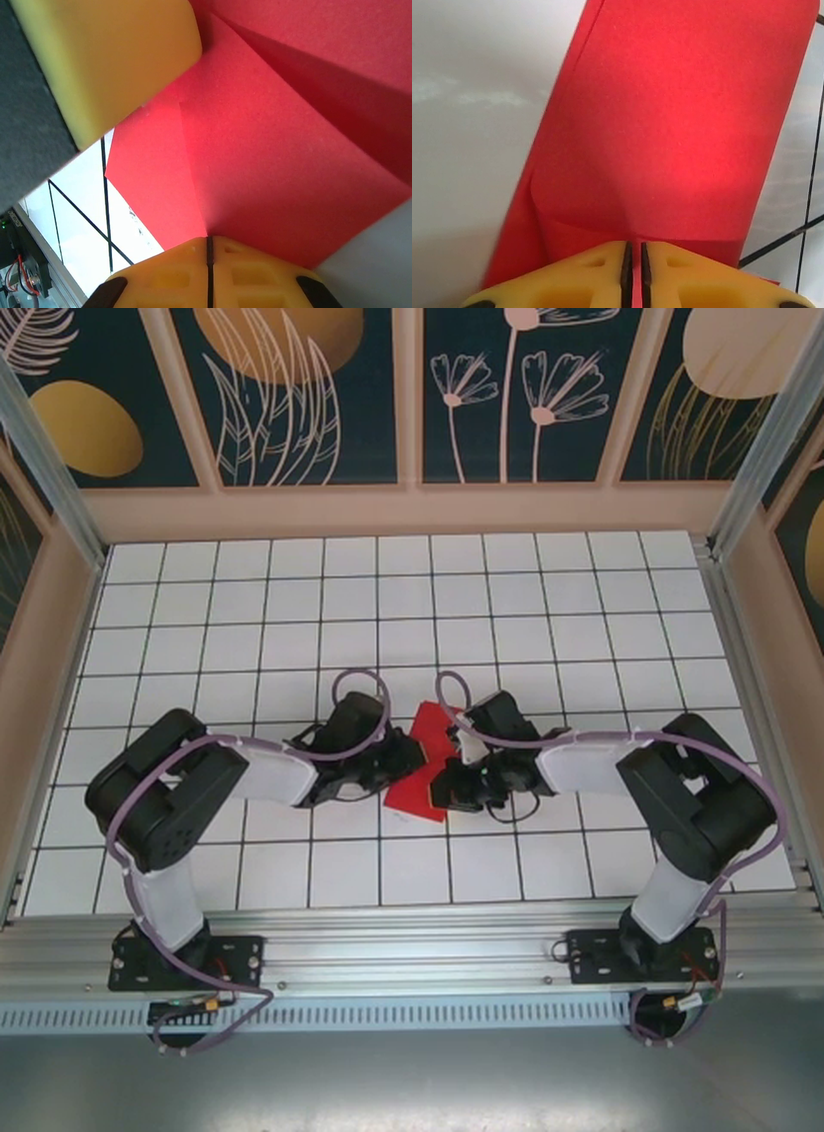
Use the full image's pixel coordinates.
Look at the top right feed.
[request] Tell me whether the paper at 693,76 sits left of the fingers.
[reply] No.
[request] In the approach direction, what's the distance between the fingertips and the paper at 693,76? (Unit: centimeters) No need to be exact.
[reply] Around 3 cm.
